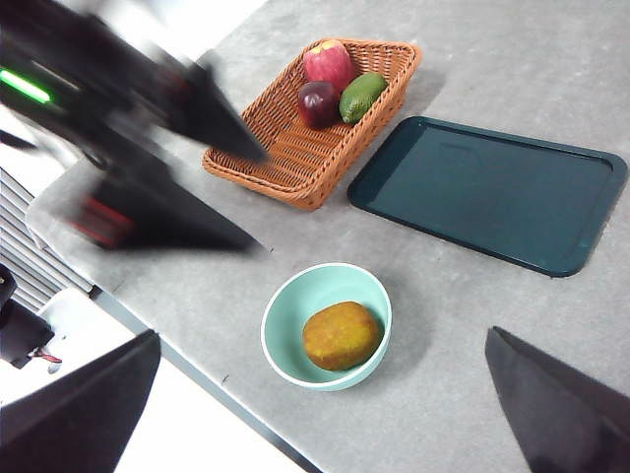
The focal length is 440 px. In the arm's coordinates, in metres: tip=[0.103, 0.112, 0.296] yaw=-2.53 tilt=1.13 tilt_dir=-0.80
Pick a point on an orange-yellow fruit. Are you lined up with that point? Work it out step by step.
Orange-yellow fruit: at (342, 335)
Where the gripper would land if lowered vertically: below the image
Offset right in the image ≈ -0.061 m
Offset up in the image ≈ 0.134 m
Image right, in the arm's axes = (cos(yaw), sin(yaw)) = (cos(-2.53), sin(-2.53)) = (-0.819, -0.574)
Image up, in the arm's axes = (-sin(yaw), cos(yaw)) = (0.574, -0.819)
Move = offset right × image right + offset up × image up = -0.061 × (-0.819, -0.574) + 0.134 × (0.574, -0.819) = (0.127, -0.075) m
Target = tip + move = (0.103, 0.112) + (0.127, -0.075) = (0.230, 0.037) m
Distance to move = √(0.127² + (-0.075)²) = 0.147 m
Lined up (within 0.02 m)? 0.147 ≥ 0.02, so no
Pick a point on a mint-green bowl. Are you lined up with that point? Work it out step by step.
Mint-green bowl: at (282, 339)
Where the gripper would land if lowered vertically: below the image
Offset right in the image ≈ -0.121 m
Offset up in the image ≈ 0.145 m
Image right, in the arm's axes = (cos(yaw), sin(yaw)) = (cos(-2.53), sin(-2.53)) = (-0.819, -0.574)
Image up, in the arm's axes = (-sin(yaw), cos(yaw)) = (0.574, -0.819)
Move = offset right × image right + offset up × image up = -0.121 × (-0.819, -0.574) + 0.145 × (0.574, -0.819) = (0.182, -0.049) m
Target = tip + move = (0.103, 0.112) + (0.182, -0.049) = (0.285, 0.063) m
Distance to move = √(0.182² + (-0.049)²) = 0.188 m
Lined up (within 0.02 m)? 0.188 ≥ 0.02, so no
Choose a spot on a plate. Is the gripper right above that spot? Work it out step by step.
Plate: at (490, 192)
Where the gripper would land if lowered vertically: below the image
Offset right in the image ≈ 0.102 m
Offset up in the image ≈ 0.299 m
Image right, in the arm's axes = (cos(yaw), sin(yaw)) = (cos(-2.53), sin(-2.53)) = (-0.819, -0.574)
Image up, in the arm's axes = (-sin(yaw), cos(yaw)) = (0.574, -0.819)
Move = offset right × image right + offset up × image up = 0.102 × (-0.819, -0.574) + 0.299 × (0.574, -0.819) = (0.088, -0.303) m
Target = tip + move = (0.103, 0.112) + (0.088, -0.303) = (0.191, -0.191) m
Distance to move = √(0.088² + (-0.303)²) = 0.316 m
Lined up (within 0.02 m)? 0.316 ≥ 0.02, so no
